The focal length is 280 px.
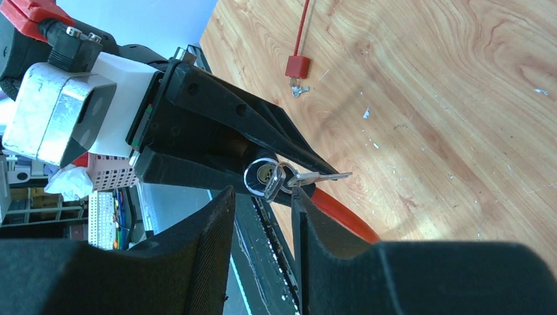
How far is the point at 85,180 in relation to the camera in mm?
827

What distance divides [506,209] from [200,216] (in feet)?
0.892

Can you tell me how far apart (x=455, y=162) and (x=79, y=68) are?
12.15 inches

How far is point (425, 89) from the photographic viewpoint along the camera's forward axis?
30.0cm

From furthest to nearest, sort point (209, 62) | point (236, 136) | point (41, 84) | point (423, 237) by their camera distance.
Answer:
point (209, 62) > point (423, 237) > point (236, 136) > point (41, 84)

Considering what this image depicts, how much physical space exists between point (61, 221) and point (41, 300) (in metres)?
5.239

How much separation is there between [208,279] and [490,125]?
0.925 ft

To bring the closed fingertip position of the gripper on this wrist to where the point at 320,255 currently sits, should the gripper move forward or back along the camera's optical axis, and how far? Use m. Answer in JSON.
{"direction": "back", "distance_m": 0.085}

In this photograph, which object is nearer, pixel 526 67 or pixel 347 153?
pixel 526 67

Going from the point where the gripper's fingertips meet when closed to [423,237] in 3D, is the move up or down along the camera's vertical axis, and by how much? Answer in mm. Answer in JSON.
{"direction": "down", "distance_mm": 66}

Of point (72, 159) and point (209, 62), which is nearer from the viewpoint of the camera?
point (72, 159)

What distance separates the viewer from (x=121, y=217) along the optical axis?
4.175ft

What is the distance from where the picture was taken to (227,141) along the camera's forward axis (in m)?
0.208

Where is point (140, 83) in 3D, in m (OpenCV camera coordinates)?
(-0.078, -0.042, 0.163)

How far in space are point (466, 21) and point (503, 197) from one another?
0.171 m

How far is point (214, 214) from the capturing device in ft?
0.333

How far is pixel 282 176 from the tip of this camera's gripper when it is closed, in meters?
0.018

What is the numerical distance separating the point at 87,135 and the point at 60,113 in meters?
0.027

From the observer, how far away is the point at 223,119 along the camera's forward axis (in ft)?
0.569

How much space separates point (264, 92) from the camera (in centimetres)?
50.7

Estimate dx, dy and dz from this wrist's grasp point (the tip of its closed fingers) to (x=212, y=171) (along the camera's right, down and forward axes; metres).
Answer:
(-0.035, -0.009, 0.035)

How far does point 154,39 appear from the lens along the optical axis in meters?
0.707

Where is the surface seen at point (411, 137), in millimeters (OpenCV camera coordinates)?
(149, -20, 309)

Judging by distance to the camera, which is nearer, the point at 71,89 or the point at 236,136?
the point at 71,89

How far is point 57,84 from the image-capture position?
0.115 meters

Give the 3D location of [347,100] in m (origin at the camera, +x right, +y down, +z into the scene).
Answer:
(0.095, -0.073, 0.374)

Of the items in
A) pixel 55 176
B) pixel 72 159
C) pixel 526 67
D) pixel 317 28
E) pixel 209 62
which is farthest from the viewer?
pixel 55 176
